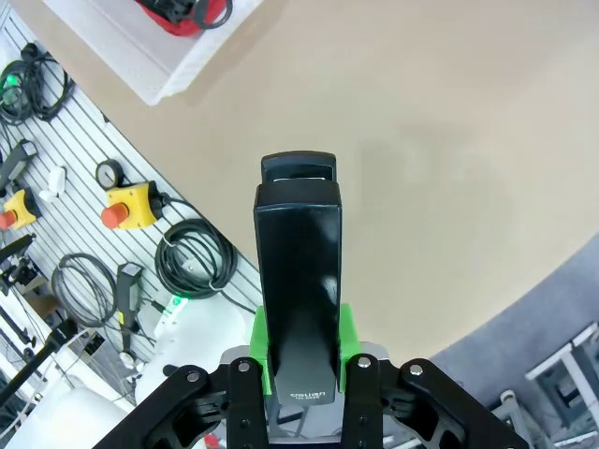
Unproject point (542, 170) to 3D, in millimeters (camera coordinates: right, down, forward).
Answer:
(292, -73, 333)

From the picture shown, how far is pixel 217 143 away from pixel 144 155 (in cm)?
10.8

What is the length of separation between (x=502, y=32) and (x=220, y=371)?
1.325 ft

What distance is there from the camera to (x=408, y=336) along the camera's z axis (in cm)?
45.4

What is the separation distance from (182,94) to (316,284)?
34.9 centimetres

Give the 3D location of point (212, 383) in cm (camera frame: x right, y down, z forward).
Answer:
(-2.8, 4.9, 9.9)

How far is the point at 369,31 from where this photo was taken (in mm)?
310

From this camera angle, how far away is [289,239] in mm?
99

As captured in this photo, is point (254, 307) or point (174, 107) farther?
point (254, 307)

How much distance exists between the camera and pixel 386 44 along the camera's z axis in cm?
31.3

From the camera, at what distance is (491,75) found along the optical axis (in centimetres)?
30.4

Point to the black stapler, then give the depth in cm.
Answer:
(297, 289), 10.7 cm

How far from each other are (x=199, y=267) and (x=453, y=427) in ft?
1.89

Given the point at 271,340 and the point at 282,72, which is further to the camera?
the point at 282,72

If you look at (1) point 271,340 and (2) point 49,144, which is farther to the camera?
(2) point 49,144

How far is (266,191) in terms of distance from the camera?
10.1 centimetres

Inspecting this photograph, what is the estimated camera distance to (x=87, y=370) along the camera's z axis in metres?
0.70

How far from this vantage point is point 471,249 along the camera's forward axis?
0.39 metres
